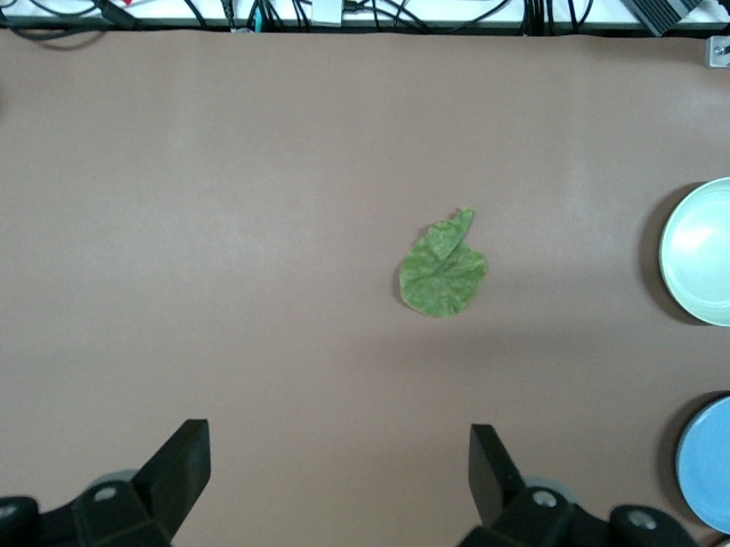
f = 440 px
Q: Tell me the distance between the lettuce at column 441, row 270 and the mint plate at column 703, row 252. Give it in m.
A: 0.365
Q: Find the depth of point column 311, row 247. Give it in m.
A: 0.585
Q: In this picture, how far from the camera is point column 270, row 170? Give it in m.
A: 0.581
Q: How far into the scene is the mint plate at column 703, row 252, counting from the camera? Give it in m.
A: 0.604
Q: What's the camera's distance to point column 505, row 416? Give it in m.
A: 0.603
Q: Estimate how far from the lens the lettuce at column 441, row 270 is. Give it in m.
A: 0.587
